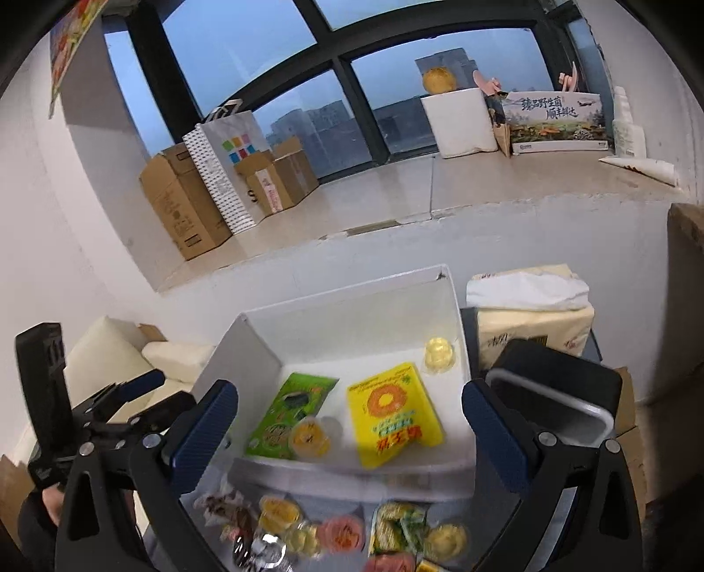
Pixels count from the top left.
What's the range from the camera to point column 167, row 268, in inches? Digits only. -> 32.5
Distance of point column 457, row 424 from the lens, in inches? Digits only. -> 9.5
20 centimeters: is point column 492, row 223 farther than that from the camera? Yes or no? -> Yes.
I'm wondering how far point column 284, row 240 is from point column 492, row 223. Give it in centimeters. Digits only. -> 38.9
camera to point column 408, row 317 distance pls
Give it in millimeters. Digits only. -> 310
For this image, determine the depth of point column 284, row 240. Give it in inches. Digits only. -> 20.9
